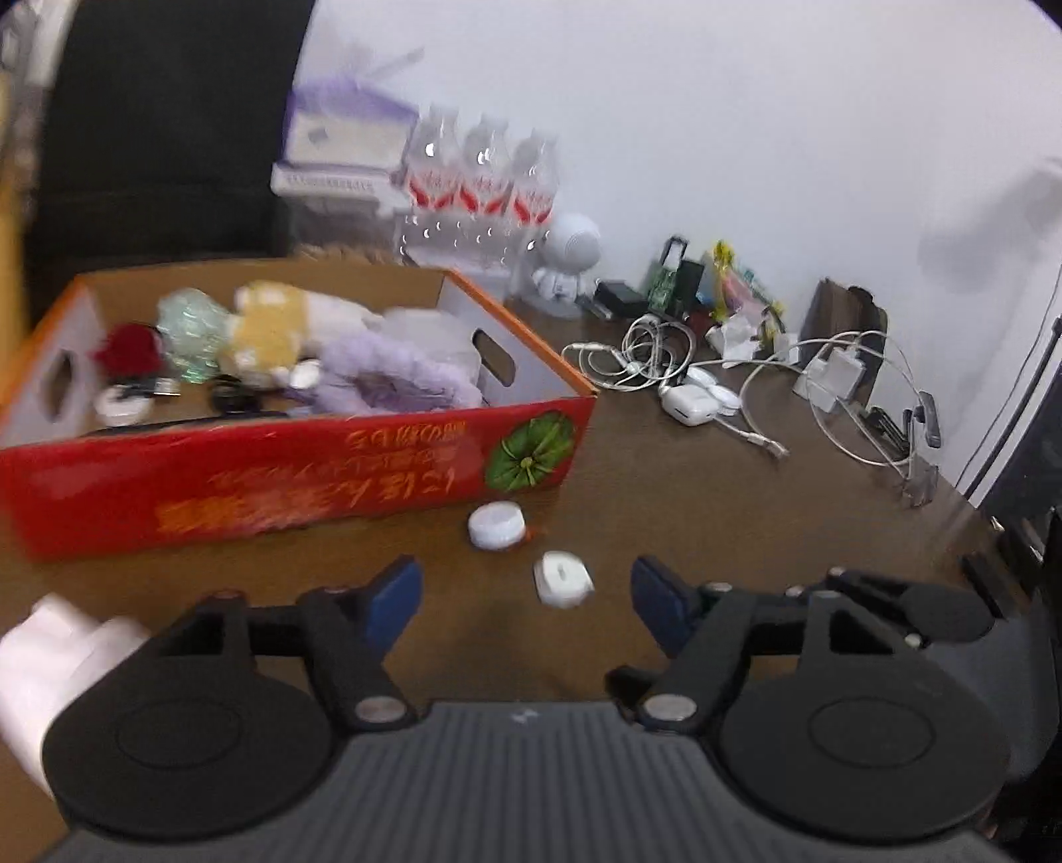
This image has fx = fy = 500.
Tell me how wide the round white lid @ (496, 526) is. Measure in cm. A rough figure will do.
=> 3 cm
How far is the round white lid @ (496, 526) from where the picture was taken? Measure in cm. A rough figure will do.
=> 25 cm
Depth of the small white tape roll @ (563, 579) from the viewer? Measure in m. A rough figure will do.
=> 0.25 m
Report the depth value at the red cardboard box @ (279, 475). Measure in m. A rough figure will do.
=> 0.20 m
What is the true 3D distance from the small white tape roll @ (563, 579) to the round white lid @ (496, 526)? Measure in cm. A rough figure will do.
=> 4 cm
